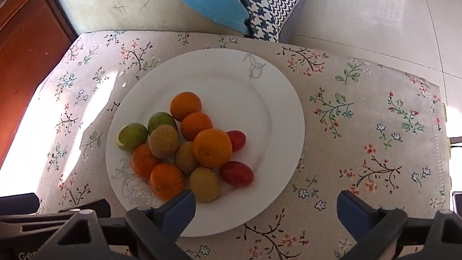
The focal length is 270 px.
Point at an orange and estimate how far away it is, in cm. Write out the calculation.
Position in the image: (211, 145)
Edge pixels: (193, 152), (231, 144)
Apparent span = sqrt((231 - 193)**2 + (152 - 144)**2) = 39 px
True span ~ 3.3 cm
Distance = focal length * true span / apparent span = 270 * 3.3 / 39 = 22.8 cm
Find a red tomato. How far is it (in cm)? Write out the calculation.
Position in the image: (236, 174)
Edge pixels: (221, 166), (251, 181)
Apparent span = sqrt((251 - 221)**2 + (181 - 166)**2) = 34 px
True span ~ 2.9 cm
Distance = focal length * true span / apparent span = 270 * 2.9 / 34 = 23.0 cm
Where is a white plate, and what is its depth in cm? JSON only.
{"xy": [242, 91], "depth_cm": 27.2}
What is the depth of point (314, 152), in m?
0.245
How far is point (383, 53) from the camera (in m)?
0.773
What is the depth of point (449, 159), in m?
0.233
